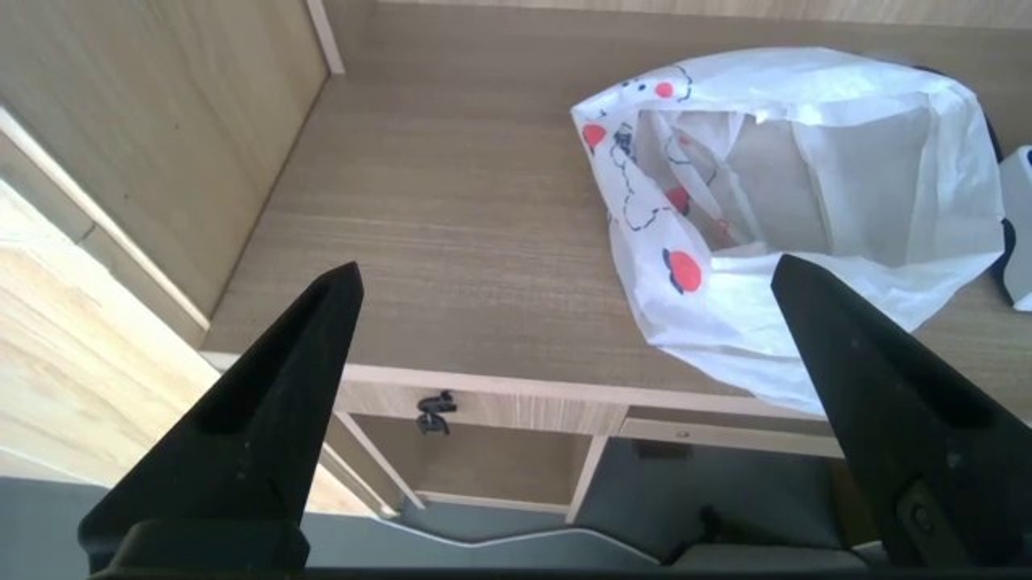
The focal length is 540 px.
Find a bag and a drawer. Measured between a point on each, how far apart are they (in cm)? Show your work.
Bag: at (803, 152), depth ≈ 47.1 cm
Drawer: at (492, 410), depth ≈ 46.0 cm
Gap across the image ≈ 35.6 cm
Depth gap = 47.1 − 46.0 = 1.1 cm
Total distance = √(gap across the image² + depth gap²) = √(35.6² + 1.1²) = 35.6 cm
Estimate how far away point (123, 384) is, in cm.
47.2
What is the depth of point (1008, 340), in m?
0.38
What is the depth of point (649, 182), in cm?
34.2
